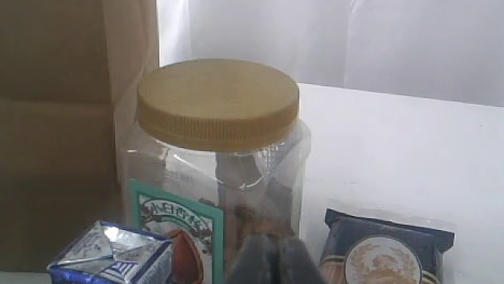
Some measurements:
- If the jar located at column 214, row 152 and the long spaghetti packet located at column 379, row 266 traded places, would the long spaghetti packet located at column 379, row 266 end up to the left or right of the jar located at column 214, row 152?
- Left
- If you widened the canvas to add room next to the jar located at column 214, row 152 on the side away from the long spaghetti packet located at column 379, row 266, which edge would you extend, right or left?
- Left
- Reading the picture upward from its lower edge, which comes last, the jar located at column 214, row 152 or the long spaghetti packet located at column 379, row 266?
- The jar
